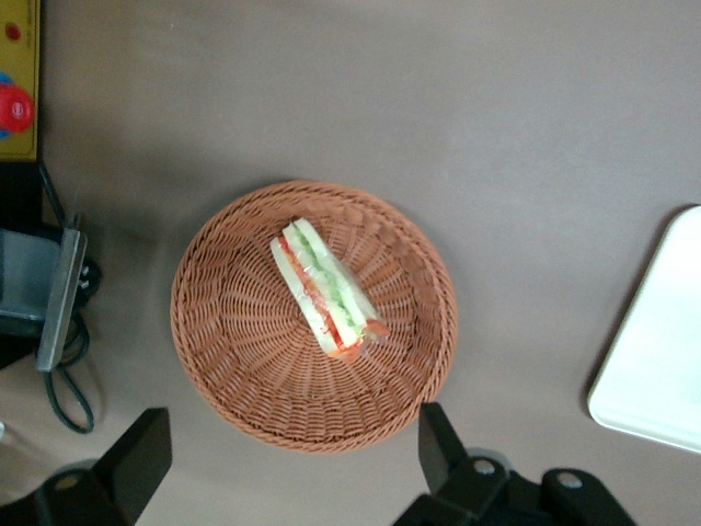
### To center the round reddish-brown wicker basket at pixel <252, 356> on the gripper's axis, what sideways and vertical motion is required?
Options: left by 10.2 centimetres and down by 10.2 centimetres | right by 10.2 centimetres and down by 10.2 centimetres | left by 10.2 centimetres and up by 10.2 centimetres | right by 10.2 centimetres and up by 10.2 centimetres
left by 10.2 centimetres and down by 10.2 centimetres

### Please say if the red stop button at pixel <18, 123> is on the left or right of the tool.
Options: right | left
left

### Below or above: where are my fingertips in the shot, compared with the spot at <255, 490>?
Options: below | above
above

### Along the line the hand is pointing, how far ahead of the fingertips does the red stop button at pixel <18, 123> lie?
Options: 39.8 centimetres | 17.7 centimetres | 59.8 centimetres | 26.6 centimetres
26.6 centimetres

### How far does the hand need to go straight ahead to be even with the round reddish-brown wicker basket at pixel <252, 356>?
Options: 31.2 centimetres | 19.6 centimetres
31.2 centimetres

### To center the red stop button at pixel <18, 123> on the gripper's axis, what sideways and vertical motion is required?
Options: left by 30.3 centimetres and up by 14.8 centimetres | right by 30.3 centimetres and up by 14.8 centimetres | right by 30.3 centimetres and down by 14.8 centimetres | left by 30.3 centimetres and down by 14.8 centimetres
left by 30.3 centimetres and up by 14.8 centimetres

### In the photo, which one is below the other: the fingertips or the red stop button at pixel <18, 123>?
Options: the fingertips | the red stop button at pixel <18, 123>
the fingertips

